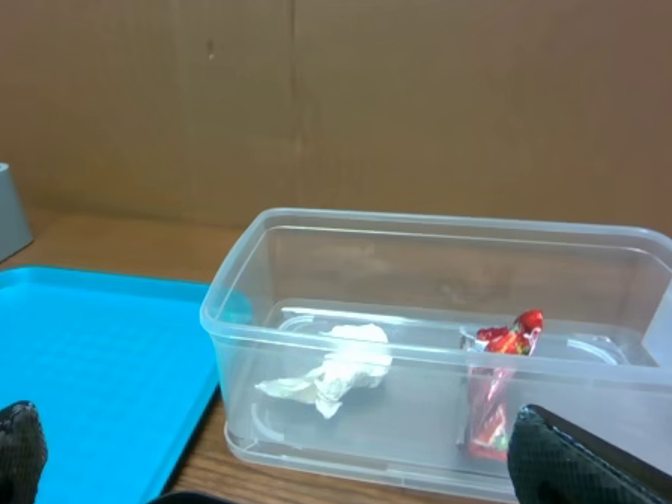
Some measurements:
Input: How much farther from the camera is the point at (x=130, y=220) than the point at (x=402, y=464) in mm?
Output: 366 mm.
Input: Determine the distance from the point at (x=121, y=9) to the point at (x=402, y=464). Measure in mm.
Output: 577 mm.
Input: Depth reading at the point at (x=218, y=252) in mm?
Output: 589 mm.
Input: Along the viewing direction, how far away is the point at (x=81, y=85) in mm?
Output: 608 mm.
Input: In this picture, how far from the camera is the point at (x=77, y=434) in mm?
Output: 318 mm.
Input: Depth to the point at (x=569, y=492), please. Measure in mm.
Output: 82 mm.
